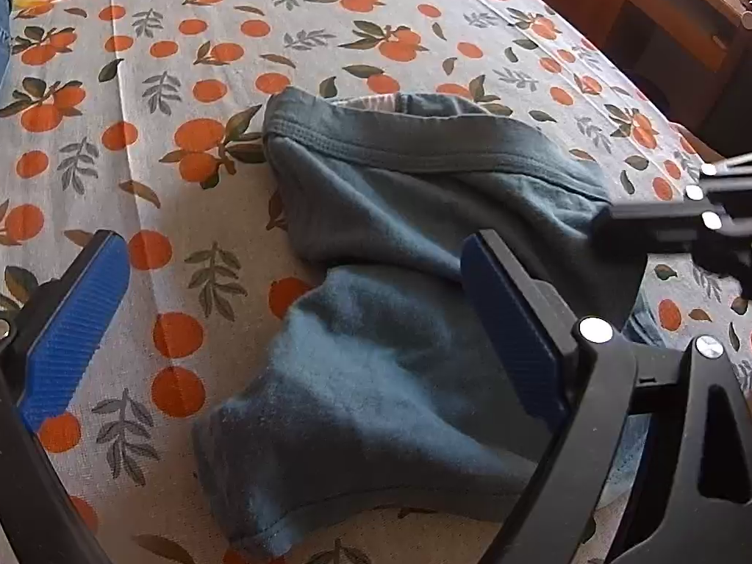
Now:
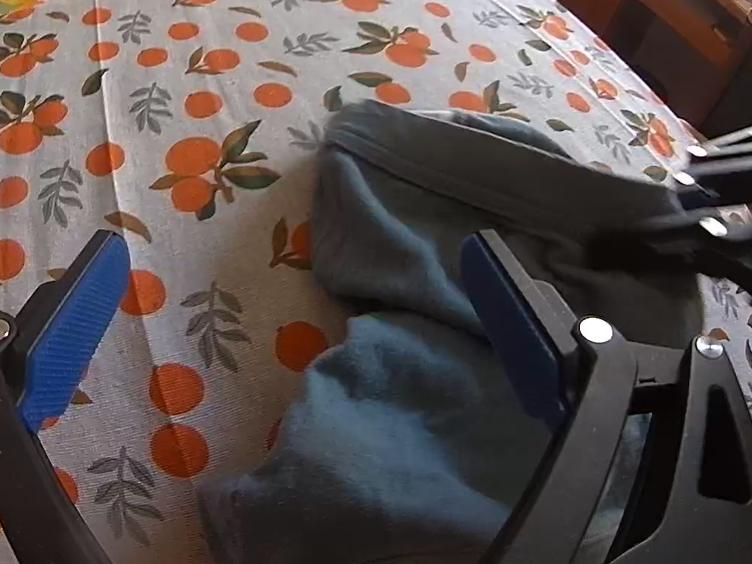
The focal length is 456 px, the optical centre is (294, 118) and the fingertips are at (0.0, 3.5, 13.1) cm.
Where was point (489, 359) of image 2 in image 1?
[459, 302]
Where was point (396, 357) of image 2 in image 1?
[369, 296]
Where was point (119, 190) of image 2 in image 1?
[132, 163]
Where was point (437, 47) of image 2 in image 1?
[427, 44]
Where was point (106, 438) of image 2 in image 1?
[111, 381]
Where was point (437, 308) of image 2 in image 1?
[409, 258]
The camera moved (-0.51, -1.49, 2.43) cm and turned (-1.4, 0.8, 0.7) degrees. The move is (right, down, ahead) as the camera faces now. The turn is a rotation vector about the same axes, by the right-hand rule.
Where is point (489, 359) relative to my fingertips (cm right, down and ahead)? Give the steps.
Same point in image 1: (459, 302)
Lens distortion: too large to triangulate
Depth ≈ 12.7 cm
Right of the camera ≈ 6.6 cm
Down from the camera ≈ 8.1 cm
From the fingertips = (right, down, depth) - fingertips = (6.6, 8.1, 12.7) - (0.0, 3.5, 13.1) = (6.6, 4.6, -0.4) cm
Would the fingertips close on that exact spot? no
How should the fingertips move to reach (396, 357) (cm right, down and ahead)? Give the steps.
Same point in image 1: (369, 296)
Lens distortion: too large to triangulate
Depth ≈ 12.4 cm
Right of the camera ≈ 3.1 cm
Down from the camera ≈ 7.3 cm
From the fingertips = (right, down, depth) - fingertips = (3.1, 7.3, 12.4) - (0.0, 3.5, 13.1) = (3.1, 3.8, -0.7) cm
Would the fingertips close on that exact spot? no
